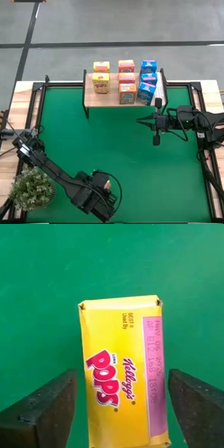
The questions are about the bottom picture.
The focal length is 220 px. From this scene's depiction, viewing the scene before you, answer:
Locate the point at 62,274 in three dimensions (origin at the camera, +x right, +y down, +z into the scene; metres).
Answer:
(-0.051, -0.063, 0.223)

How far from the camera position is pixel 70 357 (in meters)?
0.224

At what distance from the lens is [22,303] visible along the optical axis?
0.718 feet

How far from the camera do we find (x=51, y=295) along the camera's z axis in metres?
0.222

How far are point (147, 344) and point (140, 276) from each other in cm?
14.8

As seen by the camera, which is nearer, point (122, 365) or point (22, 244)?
point (122, 365)

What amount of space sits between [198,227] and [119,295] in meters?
0.114

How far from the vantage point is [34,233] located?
22.0 centimetres

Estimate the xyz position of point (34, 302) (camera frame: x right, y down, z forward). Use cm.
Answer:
(-7.9, -3.4, 22.0)

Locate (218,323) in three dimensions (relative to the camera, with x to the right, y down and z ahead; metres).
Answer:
(0.115, -0.014, 0.242)

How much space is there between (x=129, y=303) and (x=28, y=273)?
0.516 feet

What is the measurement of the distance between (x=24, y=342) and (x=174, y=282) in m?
0.169

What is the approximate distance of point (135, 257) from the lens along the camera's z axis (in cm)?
23.2

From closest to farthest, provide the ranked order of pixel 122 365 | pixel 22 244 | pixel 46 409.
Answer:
pixel 46 409, pixel 122 365, pixel 22 244

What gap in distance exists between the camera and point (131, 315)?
100 millimetres

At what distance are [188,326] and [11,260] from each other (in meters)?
0.196

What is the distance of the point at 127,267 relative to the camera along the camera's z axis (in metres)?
0.231

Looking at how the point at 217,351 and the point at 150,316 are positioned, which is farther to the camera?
the point at 217,351

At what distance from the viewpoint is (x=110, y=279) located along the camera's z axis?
0.751 feet

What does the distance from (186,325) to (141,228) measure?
0.373ft

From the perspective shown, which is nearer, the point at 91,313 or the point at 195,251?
the point at 91,313

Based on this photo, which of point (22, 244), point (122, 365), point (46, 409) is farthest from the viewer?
point (22, 244)

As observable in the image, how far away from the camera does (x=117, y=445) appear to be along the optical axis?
99 mm
